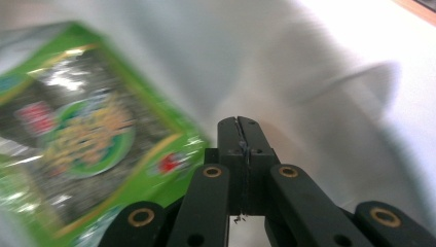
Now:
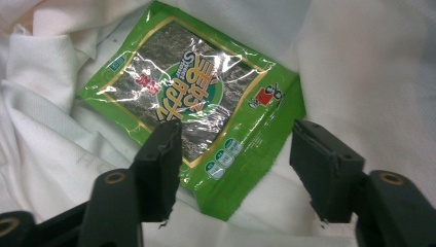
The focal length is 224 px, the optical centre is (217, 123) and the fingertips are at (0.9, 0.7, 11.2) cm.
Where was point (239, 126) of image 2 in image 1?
[132, 192]
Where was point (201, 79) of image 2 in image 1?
[107, 125]
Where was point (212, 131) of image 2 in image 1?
[101, 191]
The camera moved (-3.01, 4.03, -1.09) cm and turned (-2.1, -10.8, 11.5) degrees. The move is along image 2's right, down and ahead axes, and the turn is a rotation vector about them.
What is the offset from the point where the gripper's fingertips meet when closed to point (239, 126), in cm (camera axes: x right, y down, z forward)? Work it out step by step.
Same point in image 1: (132, 192)
Lens distortion: small
With the camera's turn undone = (132, 192) rotated by (2.1, 10.8, -11.5) degrees = (191, 191)
Disparity in y = 191 - 126 = 65 px
Pixels from centre = 191 - 123 = 68 px
Depth = (focal length * move down - pixels from centre * move ahead) / disparity = (224 * 4.03 - 68 * (-1.09)) / 65 = (902.72 - (-74.12)) / 65 = 976.84 / 65 = 15.0 cm
Right of the camera = (x - centre x) * depth / focal length = (239 - 217) * 15.0 / 224 = 1.5 cm
Down from the camera = (y - centre y) * depth / focal length = (126 - 123) * 15.0 / 224 = 0.2 cm
From the fingertips = (right, down, depth) - fingertips = (1.5, 0.2, 15.0) - (0.9, 0.7, 11.2) = (0.6, -0.5, 3.8) cm
Is that point where the fingertips would close? no
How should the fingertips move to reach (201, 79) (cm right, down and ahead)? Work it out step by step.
Same point in image 1: (107, 125)
Lens distortion: small
With the camera's turn undone = (107, 125) rotated by (2.1, 10.8, -11.5) degrees = (157, 133)
Disparity in y = 133 - 79 = 54 px
Pixels from centre = 133 - 123 = 10 px
Depth = (focal length * move down - pixels from centre * move ahead) / disparity = (224 * 4.03 - 10 * (-1.09)) / 54 = (902.72 - (-10.9)) / 54 = 913.62 / 54 = 16.9 cm
Right of the camera = (x - centre x) * depth / focal length = (201 - 217) * 16.9 / 224 = -1.2 cm
Down from the camera = (y - centre y) * depth / focal length = (79 - 123) * 16.9 / 224 = -3.3 cm
From the fingertips = (right, down, depth) - fingertips = (-1.2, -3.3, 16.9) - (0.9, 0.7, 11.2) = (-2.1, -4.0, 5.7) cm
Is that point where the fingertips would close? no
